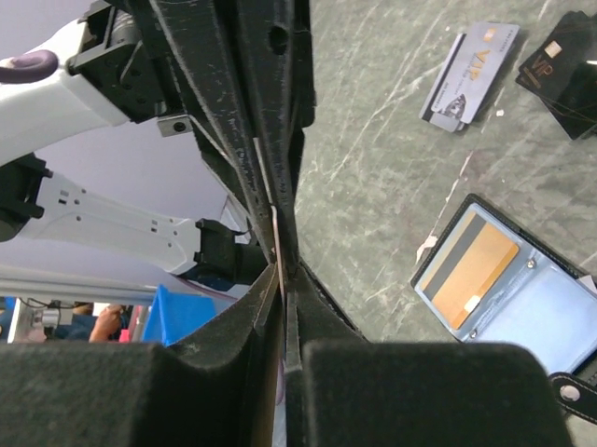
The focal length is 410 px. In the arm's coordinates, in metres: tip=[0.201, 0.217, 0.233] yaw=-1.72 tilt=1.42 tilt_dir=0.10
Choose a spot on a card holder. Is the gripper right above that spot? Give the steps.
Card holder: at (590, 396)
Spot straight below the gripper: (582, 323)
Offset right in the image ≈ 0.000 m
Offset up in the image ≈ -0.041 m
Image right, in the arm's axes = (cos(yaw), sin(yaw)) = (cos(-1.72), sin(-1.72)) = (-0.149, -0.989)
Image up, in the arm's axes = (-sin(yaw), cos(yaw)) = (0.989, -0.149)
Move = offset right × image right + offset up × image up = 0.000 × (-0.149, -0.989) + (-0.041) × (0.989, -0.149) = (-0.041, 0.006) m
Target = tip + move = (0.201, 0.217) + (-0.041, 0.006) = (0.160, 0.223) m
Distance to move = √((-0.041)² + 0.006²) = 0.041 m
Lined up (within 0.02 m)? 0.041 ≥ 0.02, so no
